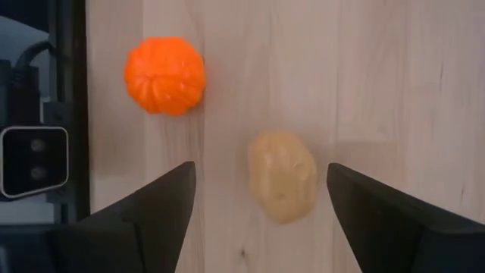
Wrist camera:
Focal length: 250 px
Operator: Is the orange pumpkin's pixel column index in the image higher than the tan potato's?
A) yes
B) no
Robot: B)
Operator: A scanner reads this picture one horizontal line at a time, beginning with the bottom line. Which of the orange pumpkin or the tan potato does it reach first?
A) the tan potato
B) the orange pumpkin
Robot: A)
Operator: Which has fewer pixel columns between it and the image's right edge: the orange pumpkin or the tan potato?
A) the tan potato
B) the orange pumpkin
Robot: A)
Operator: Scrolling through this picture from its lower end, which of the tan potato or the orange pumpkin do you come across first?
A) the tan potato
B) the orange pumpkin
Robot: A)
